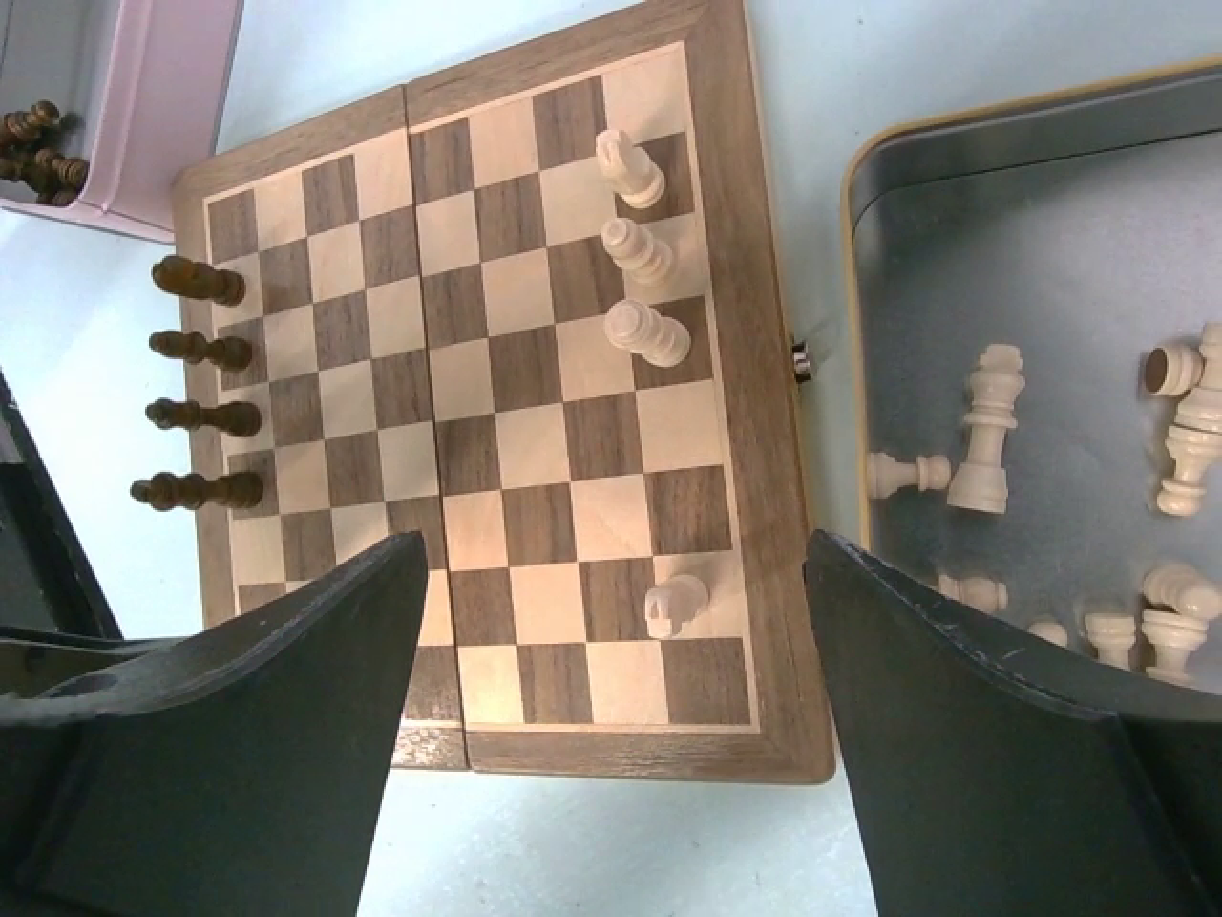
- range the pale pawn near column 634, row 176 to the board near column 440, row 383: 11 cm.
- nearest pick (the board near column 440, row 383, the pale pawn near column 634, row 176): The pale pawn.
